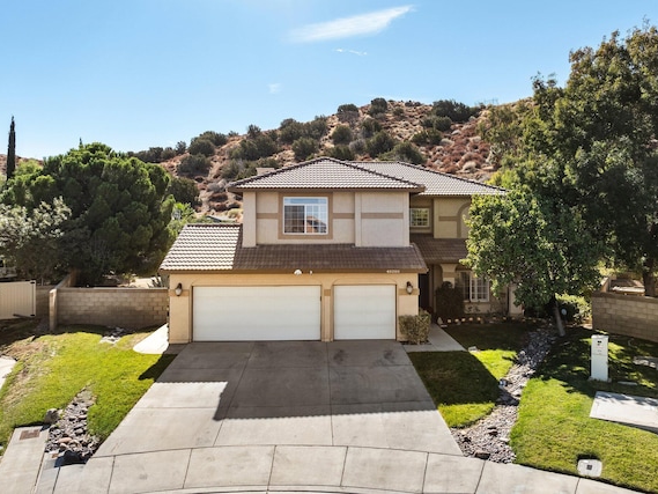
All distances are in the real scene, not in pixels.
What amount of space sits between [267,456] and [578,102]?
18.3m

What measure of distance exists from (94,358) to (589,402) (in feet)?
49.6

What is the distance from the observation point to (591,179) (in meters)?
16.6

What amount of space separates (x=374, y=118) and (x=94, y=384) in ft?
237

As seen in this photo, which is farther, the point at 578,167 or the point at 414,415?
the point at 578,167

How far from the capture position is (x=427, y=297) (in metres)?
21.0

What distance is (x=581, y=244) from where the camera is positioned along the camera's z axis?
15496 mm

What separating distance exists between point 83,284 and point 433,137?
55.7m

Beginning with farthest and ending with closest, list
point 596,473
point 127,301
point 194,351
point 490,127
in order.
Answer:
point 490,127 > point 127,301 > point 194,351 > point 596,473

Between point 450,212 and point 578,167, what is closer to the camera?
point 578,167

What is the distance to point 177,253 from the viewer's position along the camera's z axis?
17.1 meters

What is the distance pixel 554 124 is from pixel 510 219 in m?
6.40

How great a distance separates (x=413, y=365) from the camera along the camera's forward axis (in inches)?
555

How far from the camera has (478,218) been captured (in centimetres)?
1699

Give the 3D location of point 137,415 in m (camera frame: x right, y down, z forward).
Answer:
(-4.77, 4.20, 10.95)

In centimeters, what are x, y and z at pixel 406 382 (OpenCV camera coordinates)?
(229, 398, 1277)

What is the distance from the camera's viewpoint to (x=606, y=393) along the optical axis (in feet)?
37.2

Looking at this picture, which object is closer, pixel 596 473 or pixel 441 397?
pixel 596 473

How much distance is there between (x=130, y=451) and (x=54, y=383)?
5.05m

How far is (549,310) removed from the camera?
65.3ft

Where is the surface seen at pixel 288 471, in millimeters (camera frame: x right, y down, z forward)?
(-800, 4461, 8681)

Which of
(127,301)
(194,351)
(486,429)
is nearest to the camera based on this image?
(486,429)

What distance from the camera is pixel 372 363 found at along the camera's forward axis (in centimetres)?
1423
